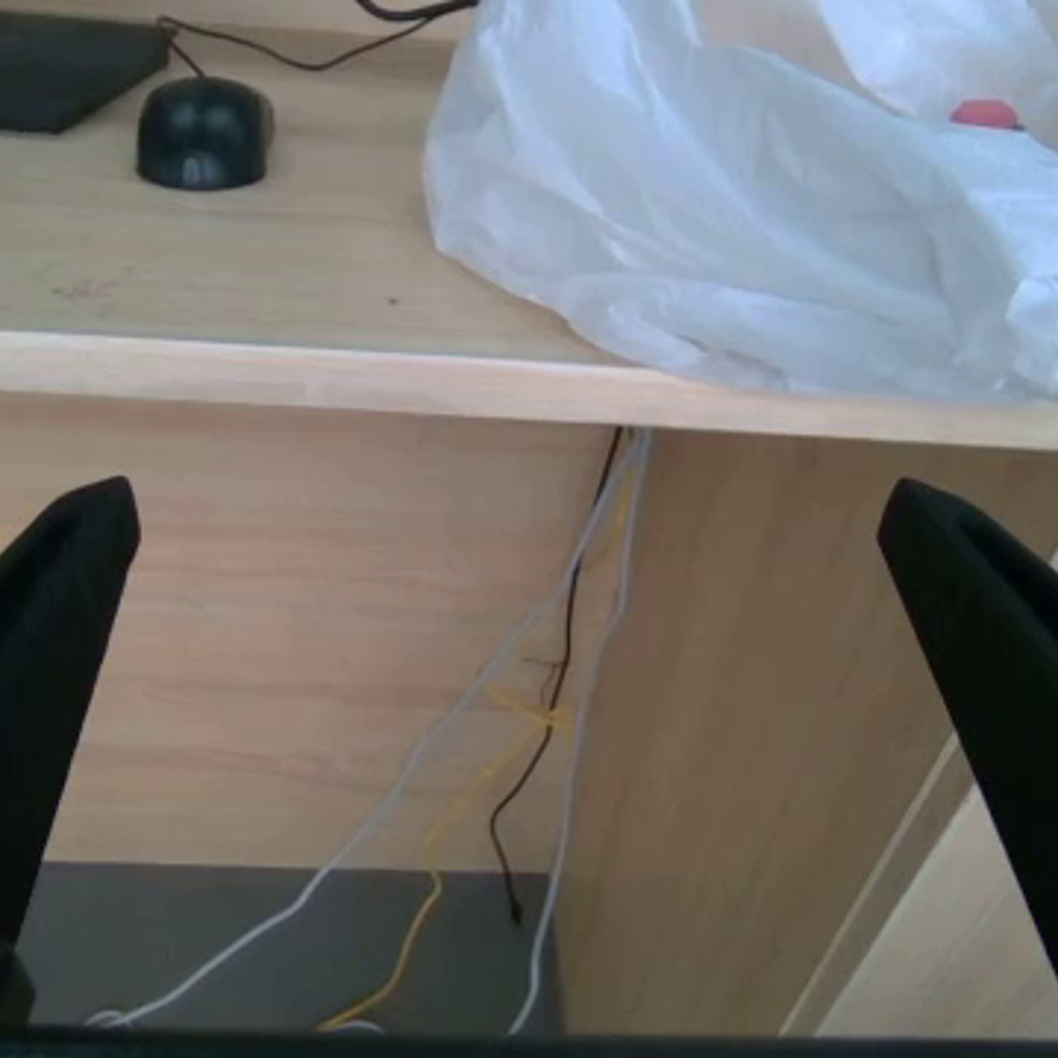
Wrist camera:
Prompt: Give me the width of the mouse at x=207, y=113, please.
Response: About 50 millimeters, judging by the image.

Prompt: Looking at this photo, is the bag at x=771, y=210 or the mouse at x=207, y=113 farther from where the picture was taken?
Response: The mouse is further away.

